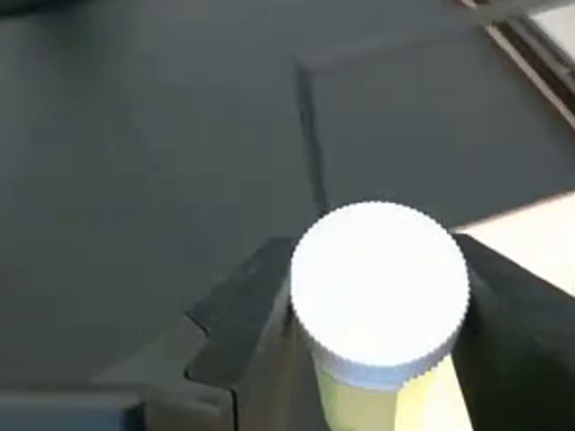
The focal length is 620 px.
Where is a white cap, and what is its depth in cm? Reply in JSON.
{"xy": [382, 282], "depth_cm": 9.0}
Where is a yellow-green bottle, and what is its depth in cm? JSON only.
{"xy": [365, 378], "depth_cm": 8.7}
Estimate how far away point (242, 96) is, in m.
0.48
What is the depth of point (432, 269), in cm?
9.1
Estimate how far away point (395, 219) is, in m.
0.10
